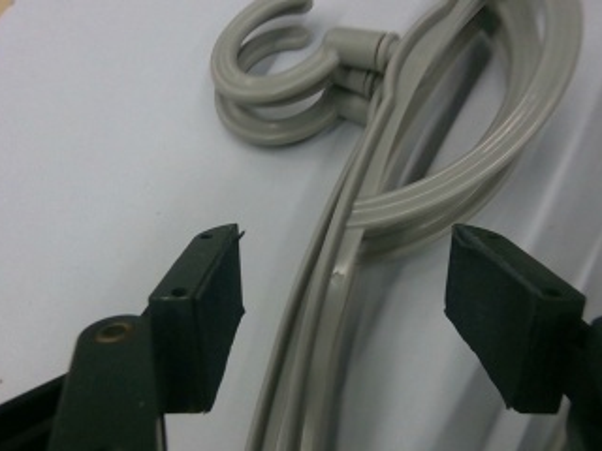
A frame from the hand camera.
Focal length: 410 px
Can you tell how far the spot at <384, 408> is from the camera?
The camera is 14.4 centimeters from the spot at <384, 408>.
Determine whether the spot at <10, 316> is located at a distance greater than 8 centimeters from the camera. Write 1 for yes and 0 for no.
1
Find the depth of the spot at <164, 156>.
About 20.2 centimeters from the camera.
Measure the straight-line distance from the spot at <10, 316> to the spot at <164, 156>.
10.3 centimeters
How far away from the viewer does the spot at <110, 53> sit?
23.6 centimeters from the camera.
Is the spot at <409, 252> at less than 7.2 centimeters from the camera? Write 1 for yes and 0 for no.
0
